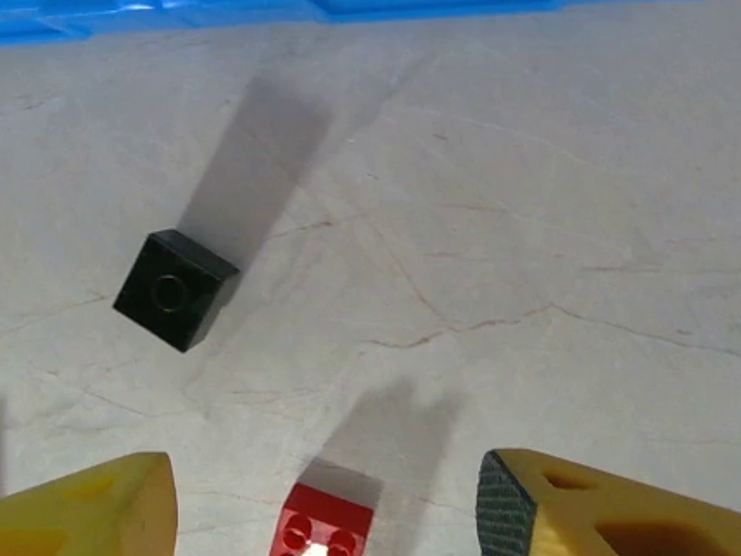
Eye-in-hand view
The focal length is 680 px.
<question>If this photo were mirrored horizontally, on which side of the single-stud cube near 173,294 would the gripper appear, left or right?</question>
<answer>Left</answer>
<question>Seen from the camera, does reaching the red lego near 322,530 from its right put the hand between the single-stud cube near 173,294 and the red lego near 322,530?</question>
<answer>No</answer>
